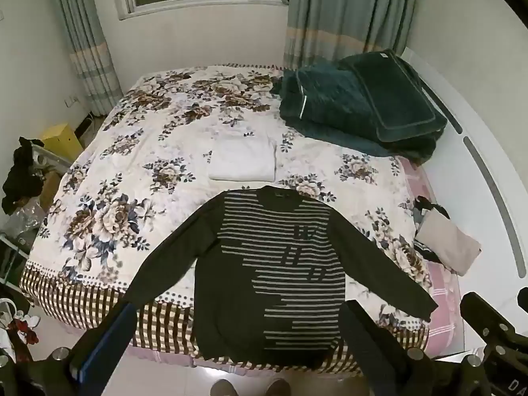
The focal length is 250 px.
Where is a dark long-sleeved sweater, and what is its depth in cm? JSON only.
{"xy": [275, 253], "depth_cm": 78.5}
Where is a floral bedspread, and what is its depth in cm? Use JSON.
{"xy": [140, 179], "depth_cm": 94.2}
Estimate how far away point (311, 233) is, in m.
0.827
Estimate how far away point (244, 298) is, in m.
0.708
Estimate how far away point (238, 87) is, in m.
1.285
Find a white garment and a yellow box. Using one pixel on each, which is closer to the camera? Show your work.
White garment: pixel (246, 158), depth ~ 94.8 cm
Yellow box: pixel (60, 140), depth ~ 138.0 cm
Depths: 94.8 < 138.0
Closer: white garment
